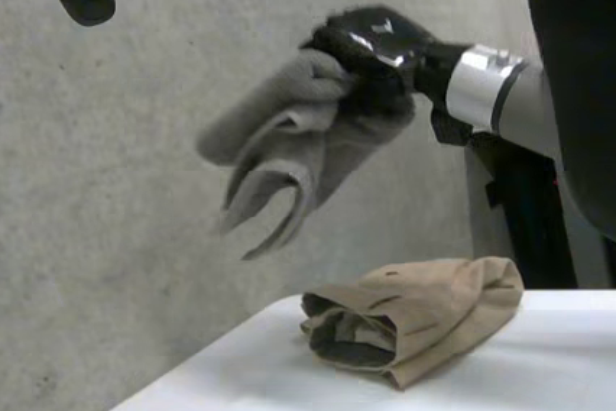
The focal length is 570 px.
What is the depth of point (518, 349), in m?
0.610
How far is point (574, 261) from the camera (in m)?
1.720
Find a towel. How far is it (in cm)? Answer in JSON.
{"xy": [394, 324], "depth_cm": 62.5}
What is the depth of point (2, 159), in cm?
66.6
